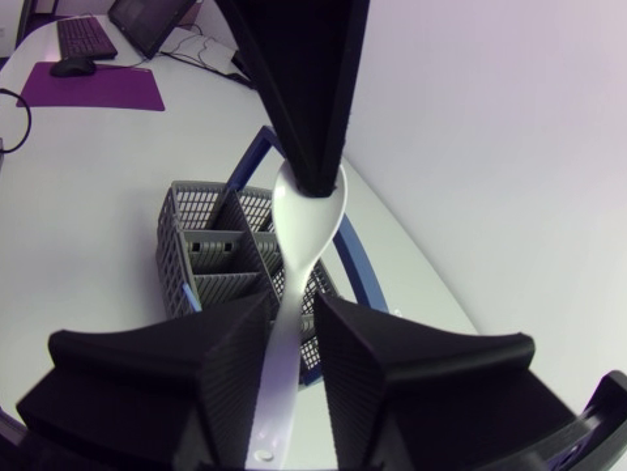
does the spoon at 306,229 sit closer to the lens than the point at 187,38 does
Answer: yes
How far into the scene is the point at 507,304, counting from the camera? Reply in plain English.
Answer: Its depth is about 62.5 cm.
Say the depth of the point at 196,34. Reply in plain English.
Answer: About 111.0 cm.
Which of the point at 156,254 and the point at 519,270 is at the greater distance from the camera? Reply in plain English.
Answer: The point at 519,270, I'd say.
